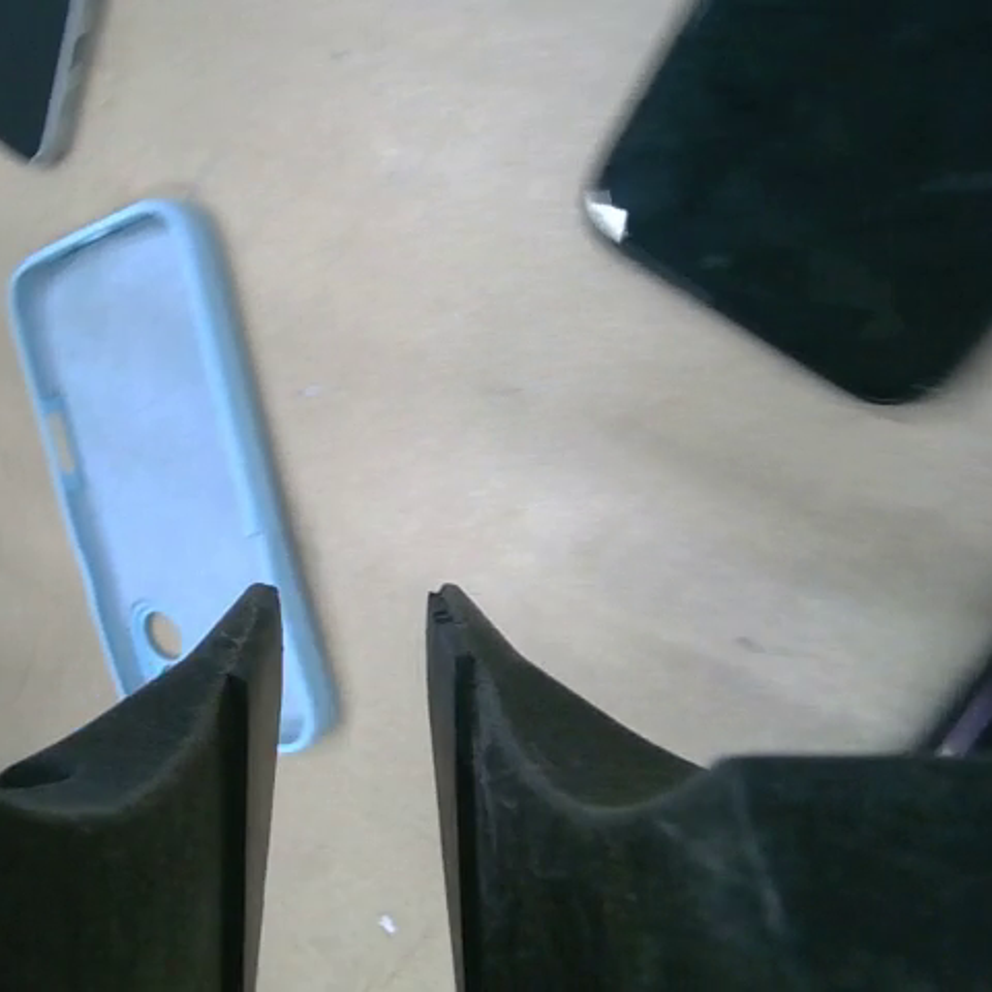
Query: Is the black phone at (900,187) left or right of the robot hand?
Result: right
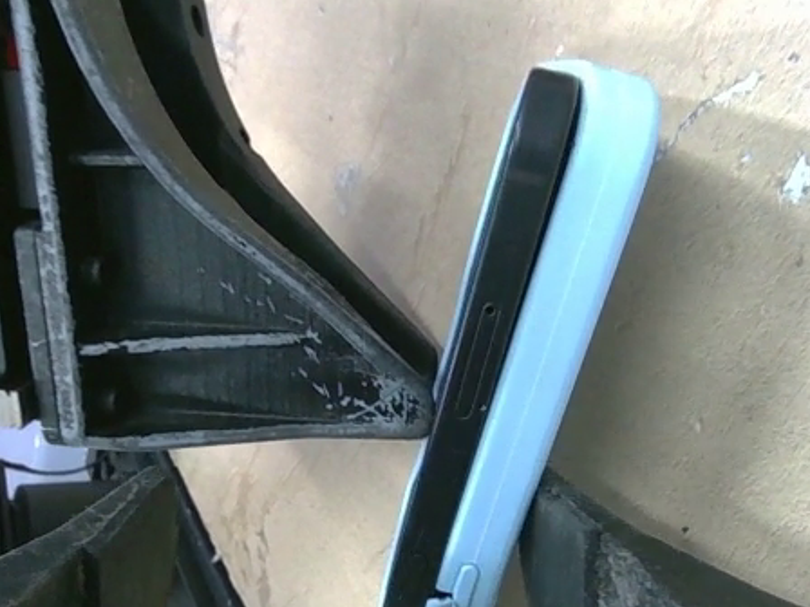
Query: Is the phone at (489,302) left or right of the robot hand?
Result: right
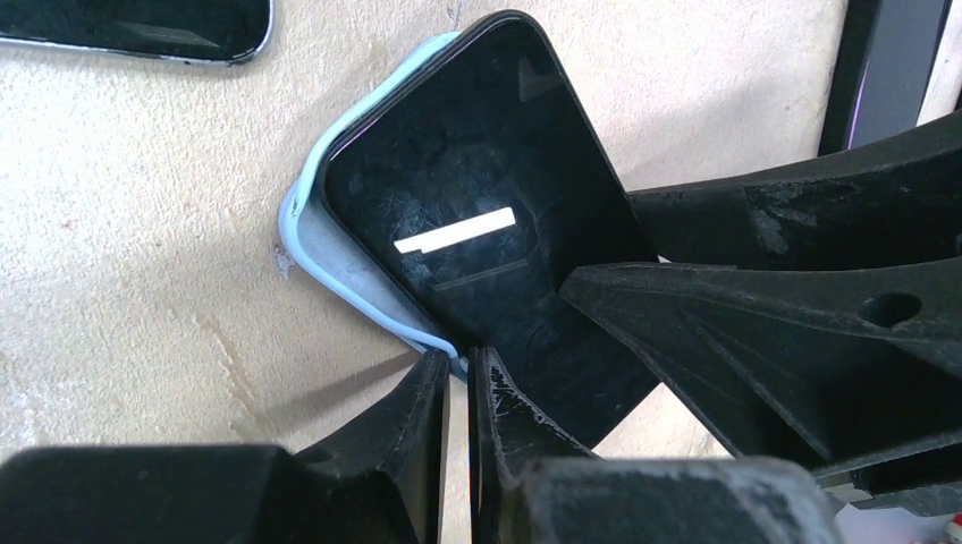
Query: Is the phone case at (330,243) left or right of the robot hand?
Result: left
